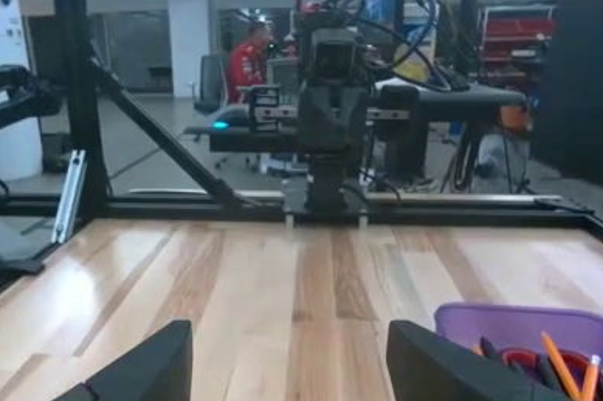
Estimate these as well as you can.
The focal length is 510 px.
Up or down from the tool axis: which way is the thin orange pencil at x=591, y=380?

down

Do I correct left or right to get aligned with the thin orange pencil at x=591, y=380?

right

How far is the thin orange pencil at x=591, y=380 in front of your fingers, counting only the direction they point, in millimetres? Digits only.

197

